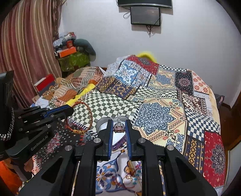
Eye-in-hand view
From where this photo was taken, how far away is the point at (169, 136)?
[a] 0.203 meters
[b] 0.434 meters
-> a
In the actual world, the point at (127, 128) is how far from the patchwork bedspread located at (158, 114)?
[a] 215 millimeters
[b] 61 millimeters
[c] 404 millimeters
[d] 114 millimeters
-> a
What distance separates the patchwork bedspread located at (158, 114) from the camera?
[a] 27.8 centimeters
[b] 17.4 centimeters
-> a
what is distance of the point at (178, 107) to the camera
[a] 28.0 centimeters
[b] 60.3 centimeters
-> a
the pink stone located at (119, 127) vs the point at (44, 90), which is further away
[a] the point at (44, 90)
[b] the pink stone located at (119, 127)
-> a
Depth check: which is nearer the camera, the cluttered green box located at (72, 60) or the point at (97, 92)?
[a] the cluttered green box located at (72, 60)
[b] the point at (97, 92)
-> b
